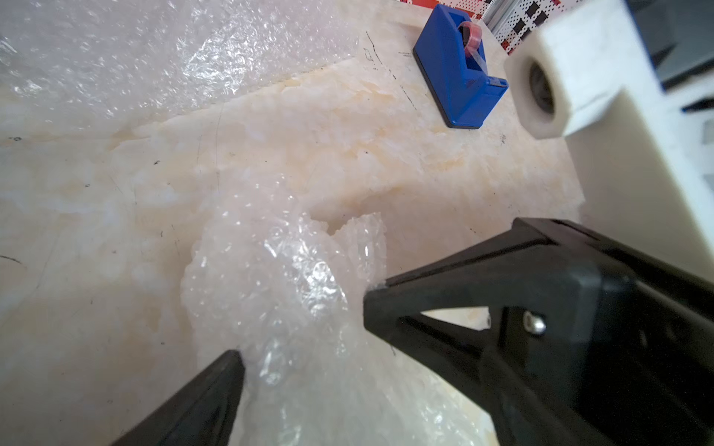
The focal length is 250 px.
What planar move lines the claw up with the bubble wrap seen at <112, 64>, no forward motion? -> 15.2 centimetres to the left, then 9.9 centimetres up
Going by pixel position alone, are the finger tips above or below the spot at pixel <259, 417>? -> above
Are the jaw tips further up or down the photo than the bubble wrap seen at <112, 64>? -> down
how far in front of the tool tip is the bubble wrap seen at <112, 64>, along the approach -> 11.5 centimetres
